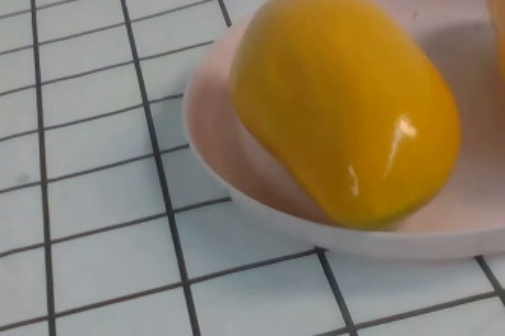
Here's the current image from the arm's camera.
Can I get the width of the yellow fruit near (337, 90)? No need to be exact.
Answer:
61 millimetres
